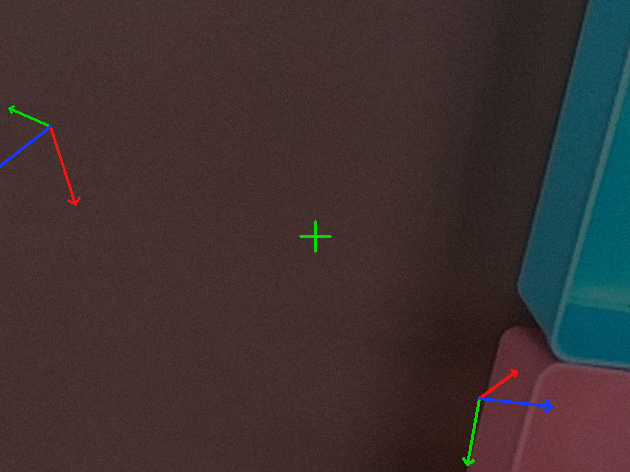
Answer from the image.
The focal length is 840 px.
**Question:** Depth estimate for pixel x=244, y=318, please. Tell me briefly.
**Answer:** Roughly 23.0 in from the viewpoint.

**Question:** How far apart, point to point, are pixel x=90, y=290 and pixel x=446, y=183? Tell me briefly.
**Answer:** About 9.9 in apart.

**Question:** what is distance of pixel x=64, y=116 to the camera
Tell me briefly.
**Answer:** 21.5 in from the camera.

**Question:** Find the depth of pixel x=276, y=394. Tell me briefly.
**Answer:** Approximately 23.6 in.

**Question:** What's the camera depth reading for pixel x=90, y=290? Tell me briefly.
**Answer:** About 22.5 in from the camera.

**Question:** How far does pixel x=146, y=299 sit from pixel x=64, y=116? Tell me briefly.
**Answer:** Around 5.2 in, point to point.

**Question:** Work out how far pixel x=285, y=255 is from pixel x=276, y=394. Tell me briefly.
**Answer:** Roughly 4.0 in in a straight line.

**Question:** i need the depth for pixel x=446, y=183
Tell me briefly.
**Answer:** Somewhere near 22.7 in.

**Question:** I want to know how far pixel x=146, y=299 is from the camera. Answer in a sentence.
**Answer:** The depth is 22.6 in.

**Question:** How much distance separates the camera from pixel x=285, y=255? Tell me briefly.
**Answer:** 22.7 in or so.

